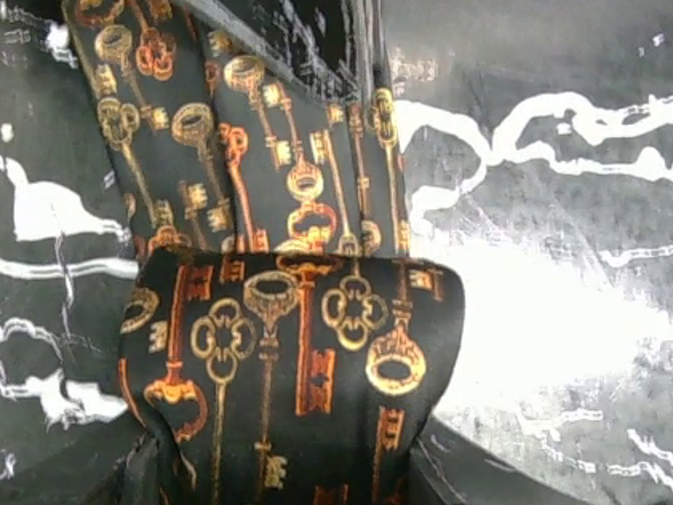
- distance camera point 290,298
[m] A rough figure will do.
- It's roughly 0.10 metres from the lens.
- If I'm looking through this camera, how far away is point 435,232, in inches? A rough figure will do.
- Looks like 6 inches.
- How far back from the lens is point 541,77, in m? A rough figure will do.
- 0.17 metres or so.
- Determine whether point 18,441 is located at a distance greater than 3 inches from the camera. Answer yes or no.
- Yes.
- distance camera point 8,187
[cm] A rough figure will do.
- Looks like 15 centimetres.
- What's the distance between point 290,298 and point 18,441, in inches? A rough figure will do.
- roughly 4 inches
